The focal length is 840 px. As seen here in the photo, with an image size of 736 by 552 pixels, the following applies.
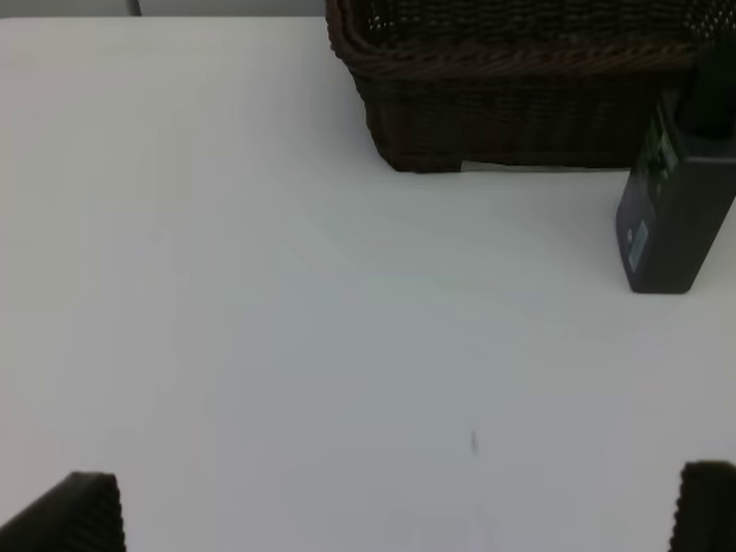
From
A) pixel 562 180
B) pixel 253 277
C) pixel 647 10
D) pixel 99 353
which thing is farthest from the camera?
pixel 647 10

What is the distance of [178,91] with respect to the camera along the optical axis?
589mm

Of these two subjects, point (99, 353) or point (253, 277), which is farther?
point (253, 277)

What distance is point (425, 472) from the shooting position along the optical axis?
1.320 ft

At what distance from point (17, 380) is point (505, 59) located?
0.30m

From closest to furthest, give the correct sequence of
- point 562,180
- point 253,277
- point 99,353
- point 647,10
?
point 99,353 < point 253,277 < point 562,180 < point 647,10

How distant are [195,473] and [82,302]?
0.13 m

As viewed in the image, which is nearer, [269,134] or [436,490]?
[436,490]

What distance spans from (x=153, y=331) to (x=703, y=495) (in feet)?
1.24

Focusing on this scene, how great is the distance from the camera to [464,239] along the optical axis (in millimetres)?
503

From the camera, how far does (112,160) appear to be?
1.775 ft

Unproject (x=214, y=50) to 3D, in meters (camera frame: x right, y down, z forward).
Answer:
(-0.111, -0.164, 0.620)

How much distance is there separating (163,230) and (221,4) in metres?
0.26

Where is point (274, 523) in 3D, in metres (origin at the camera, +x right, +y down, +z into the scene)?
(-0.042, 0.113, 0.384)

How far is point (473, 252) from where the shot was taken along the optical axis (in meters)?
0.50

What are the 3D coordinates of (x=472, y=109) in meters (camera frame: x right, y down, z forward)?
(0.060, -0.096, 0.488)

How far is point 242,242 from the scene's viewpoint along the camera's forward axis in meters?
0.50

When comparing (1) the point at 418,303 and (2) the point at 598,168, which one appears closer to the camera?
(1) the point at 418,303

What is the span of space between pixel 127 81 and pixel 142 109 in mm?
34

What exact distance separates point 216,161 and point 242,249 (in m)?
0.08

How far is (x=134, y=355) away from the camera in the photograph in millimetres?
444

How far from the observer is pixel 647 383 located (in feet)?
1.44

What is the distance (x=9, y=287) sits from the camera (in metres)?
0.47
